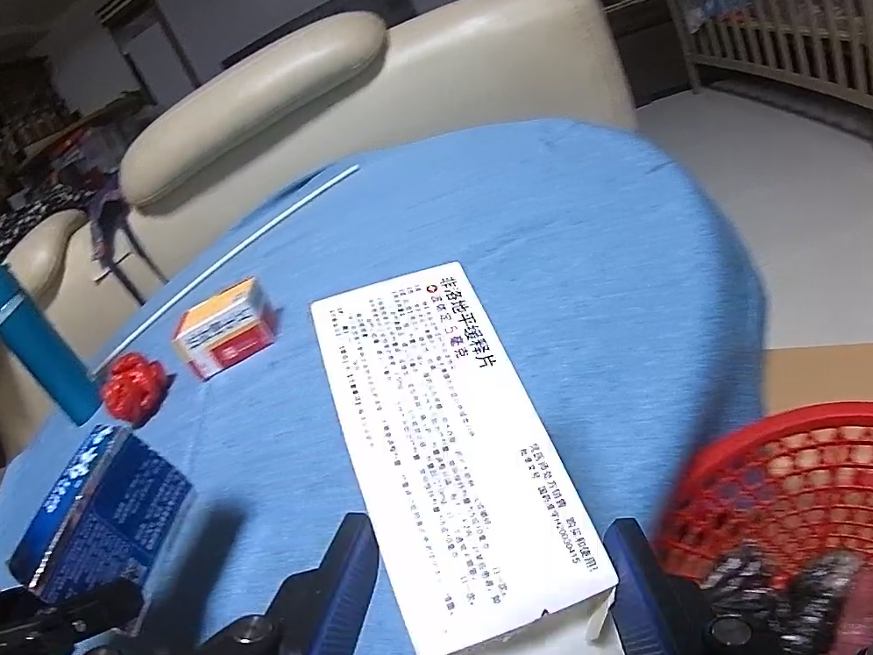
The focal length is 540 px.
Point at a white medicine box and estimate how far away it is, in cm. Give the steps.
Position in the image: (458, 457)
Endpoints: (375, 531), (561, 462)
Apparent span = √((561 − 375)² + (531 − 462)²) = 198 px
Actual span ≈ 4.3 cm
Depth = focal length × actual span / apparent span = 540 × 4.3 / 198 = 11.7 cm
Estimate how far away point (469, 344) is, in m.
0.14
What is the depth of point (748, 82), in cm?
199.1
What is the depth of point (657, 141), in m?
1.96
